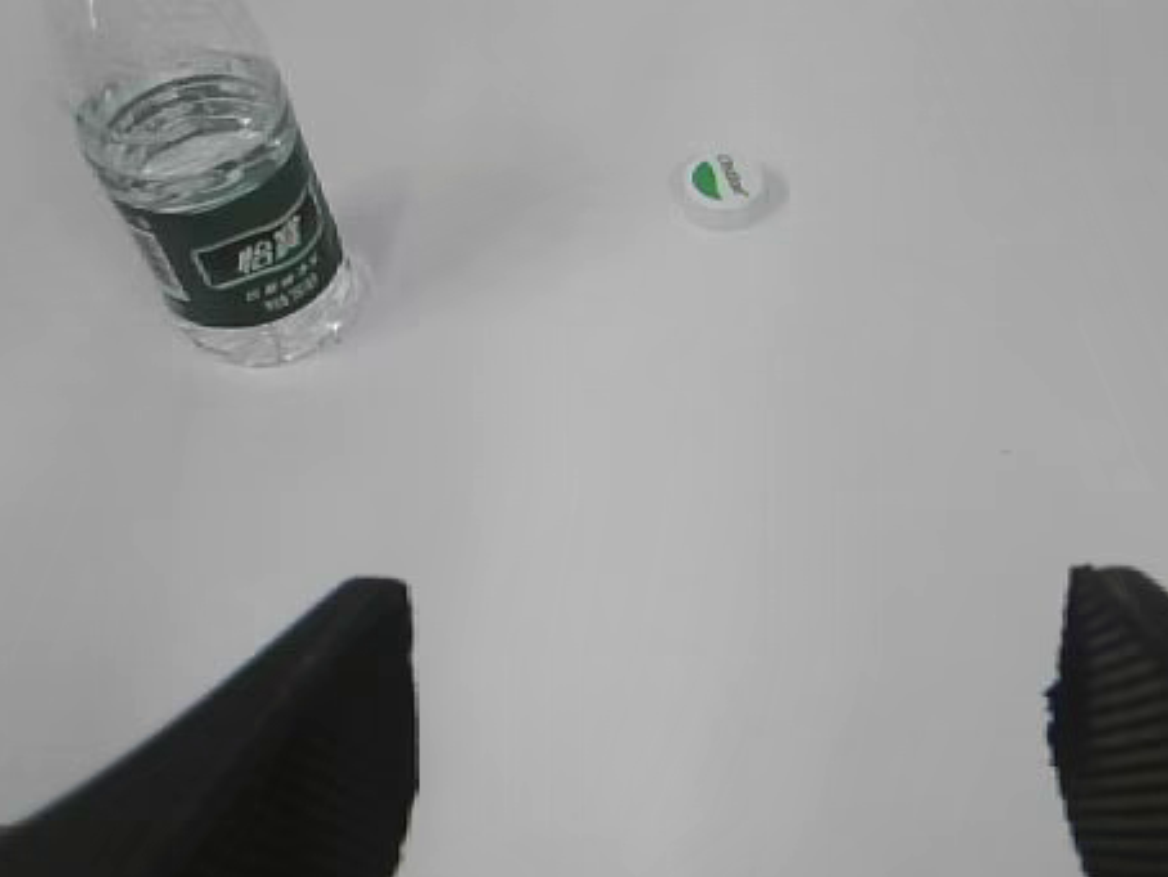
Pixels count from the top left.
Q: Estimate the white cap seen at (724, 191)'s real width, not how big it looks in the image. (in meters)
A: 0.033 meters
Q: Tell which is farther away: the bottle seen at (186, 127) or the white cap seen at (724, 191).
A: The white cap
